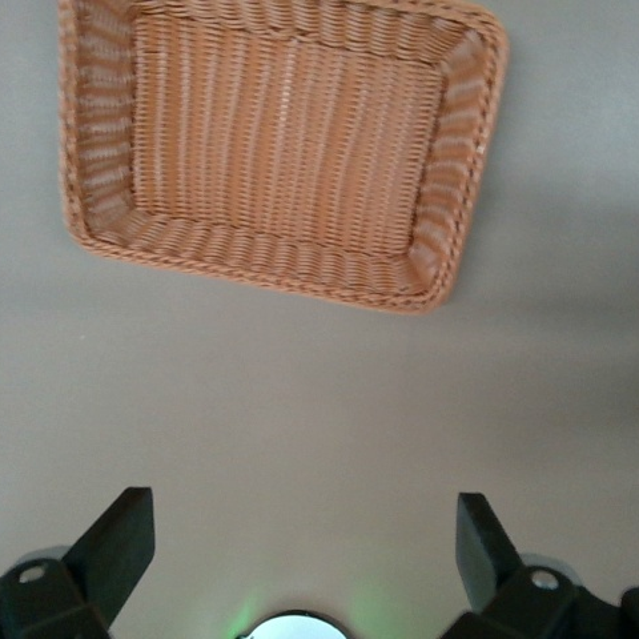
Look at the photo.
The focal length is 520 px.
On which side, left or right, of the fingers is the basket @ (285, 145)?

left

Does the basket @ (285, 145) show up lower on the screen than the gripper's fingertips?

no

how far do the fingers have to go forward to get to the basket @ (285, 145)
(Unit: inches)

13.0 inches

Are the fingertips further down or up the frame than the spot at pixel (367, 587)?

up

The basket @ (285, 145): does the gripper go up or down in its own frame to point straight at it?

up

